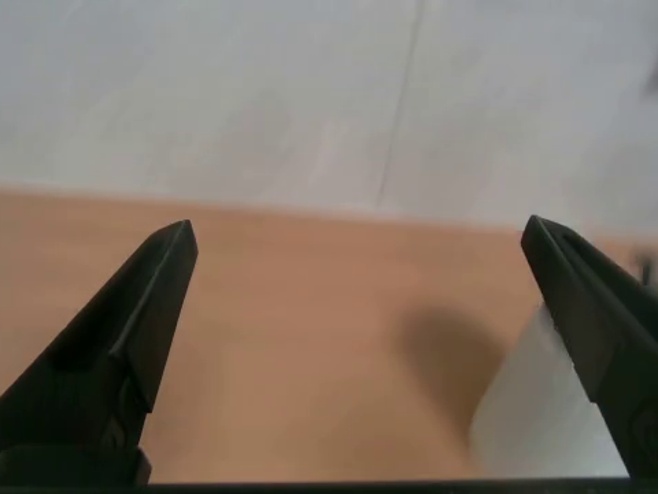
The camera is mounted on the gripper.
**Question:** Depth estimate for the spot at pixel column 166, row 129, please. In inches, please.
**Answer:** 30.3

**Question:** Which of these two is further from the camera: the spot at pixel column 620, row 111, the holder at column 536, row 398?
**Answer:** spot at pixel column 620, row 111

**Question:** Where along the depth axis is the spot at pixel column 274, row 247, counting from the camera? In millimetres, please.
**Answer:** 728

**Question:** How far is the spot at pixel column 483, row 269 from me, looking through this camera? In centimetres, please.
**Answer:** 76.8

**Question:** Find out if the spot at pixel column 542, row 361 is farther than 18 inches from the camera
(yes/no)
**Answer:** No

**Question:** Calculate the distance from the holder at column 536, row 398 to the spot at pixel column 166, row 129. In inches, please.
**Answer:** 27.1

